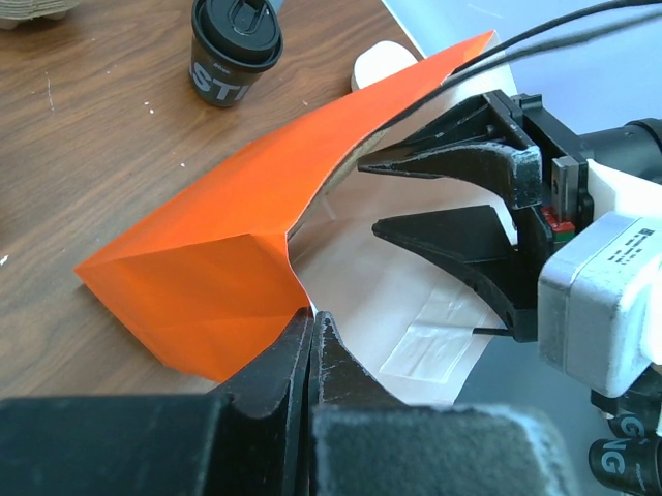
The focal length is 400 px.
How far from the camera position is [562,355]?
123mm

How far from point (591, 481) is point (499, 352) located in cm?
24.4

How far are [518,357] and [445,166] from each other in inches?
18.78

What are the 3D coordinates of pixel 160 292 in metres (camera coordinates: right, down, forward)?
(-0.100, 0.024, 0.228)

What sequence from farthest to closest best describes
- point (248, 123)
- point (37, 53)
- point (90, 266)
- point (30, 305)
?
1. point (248, 123)
2. point (37, 53)
3. point (30, 305)
4. point (90, 266)

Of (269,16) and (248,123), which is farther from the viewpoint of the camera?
(248,123)

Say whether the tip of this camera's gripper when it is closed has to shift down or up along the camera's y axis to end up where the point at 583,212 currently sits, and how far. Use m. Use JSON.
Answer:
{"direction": "up", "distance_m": 0.039}

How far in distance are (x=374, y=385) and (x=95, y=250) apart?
35.3cm

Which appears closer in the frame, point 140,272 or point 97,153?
point 140,272

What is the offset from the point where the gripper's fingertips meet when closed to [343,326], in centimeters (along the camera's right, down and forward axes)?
(1.3, 2.8, 13.5)

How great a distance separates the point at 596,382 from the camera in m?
0.12

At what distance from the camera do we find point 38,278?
0.33 metres

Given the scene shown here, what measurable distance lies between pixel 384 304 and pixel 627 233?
18.4 cm

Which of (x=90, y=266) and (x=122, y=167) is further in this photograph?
(x=122, y=167)

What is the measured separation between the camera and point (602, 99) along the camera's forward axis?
61.7cm

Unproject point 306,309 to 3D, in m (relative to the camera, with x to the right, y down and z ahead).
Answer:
(-0.011, 0.020, 0.142)

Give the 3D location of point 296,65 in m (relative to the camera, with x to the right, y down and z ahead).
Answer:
(-0.055, -0.247, 0.532)

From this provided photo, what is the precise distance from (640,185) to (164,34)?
0.49 m

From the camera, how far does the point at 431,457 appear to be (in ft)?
0.10

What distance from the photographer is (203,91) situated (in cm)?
42.7

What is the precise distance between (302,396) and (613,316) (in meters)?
0.08

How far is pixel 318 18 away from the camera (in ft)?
1.90

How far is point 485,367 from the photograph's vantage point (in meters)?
0.54

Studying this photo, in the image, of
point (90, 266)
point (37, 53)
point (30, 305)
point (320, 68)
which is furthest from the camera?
point (320, 68)

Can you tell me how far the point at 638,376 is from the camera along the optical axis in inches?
4.48

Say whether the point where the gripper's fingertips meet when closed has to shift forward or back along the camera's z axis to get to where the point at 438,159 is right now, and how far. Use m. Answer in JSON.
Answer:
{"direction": "forward", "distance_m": 0.048}

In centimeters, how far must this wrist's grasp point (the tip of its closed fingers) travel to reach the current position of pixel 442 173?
10.0
